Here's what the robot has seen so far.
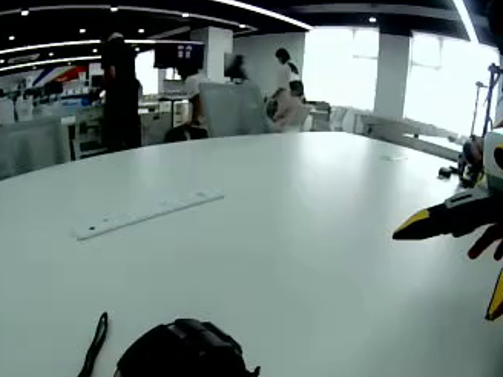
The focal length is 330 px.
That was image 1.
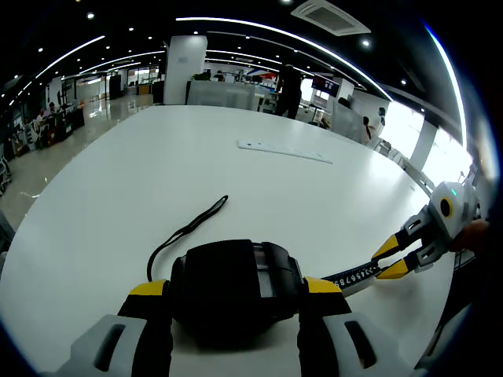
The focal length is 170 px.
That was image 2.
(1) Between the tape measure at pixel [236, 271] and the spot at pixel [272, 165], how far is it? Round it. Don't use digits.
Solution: Thirty centimetres
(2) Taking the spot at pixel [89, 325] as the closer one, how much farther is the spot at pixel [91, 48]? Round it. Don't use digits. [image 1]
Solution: Five hundred forty-eight centimetres
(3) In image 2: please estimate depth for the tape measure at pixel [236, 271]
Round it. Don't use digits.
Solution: Seven centimetres
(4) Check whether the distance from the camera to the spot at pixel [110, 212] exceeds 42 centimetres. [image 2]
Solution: No
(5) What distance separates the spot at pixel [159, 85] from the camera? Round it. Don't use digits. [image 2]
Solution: Three hundred sixty-eight centimetres
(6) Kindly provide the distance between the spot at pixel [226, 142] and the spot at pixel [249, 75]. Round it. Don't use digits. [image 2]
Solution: Six hundred twenty-eight centimetres
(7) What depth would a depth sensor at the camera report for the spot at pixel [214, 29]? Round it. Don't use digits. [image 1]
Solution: Six hundred thirty-nine centimetres
